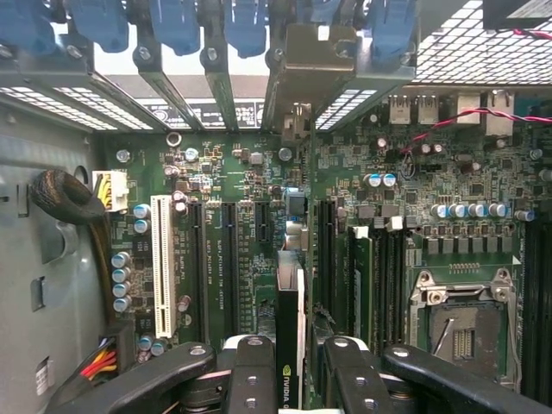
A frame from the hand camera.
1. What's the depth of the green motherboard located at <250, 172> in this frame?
21.5 centimeters
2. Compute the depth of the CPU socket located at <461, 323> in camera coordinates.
22.9 centimeters
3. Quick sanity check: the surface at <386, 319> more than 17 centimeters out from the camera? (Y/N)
Y
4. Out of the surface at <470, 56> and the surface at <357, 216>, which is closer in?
the surface at <470, 56>
